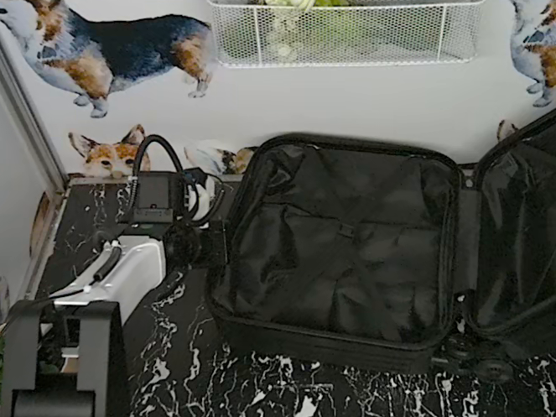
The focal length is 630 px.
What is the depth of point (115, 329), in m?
0.539
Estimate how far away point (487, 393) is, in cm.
94.9
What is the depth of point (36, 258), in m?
1.180
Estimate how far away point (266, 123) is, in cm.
121.7
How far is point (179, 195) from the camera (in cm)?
83.5
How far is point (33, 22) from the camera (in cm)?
101.5
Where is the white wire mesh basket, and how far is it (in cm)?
(256, 23), 87.6 cm
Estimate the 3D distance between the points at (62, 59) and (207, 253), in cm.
46.1
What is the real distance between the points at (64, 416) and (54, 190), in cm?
83.8
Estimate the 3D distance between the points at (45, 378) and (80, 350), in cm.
4.1
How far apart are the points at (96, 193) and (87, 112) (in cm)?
16.0
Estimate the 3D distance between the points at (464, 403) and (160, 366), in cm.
47.0
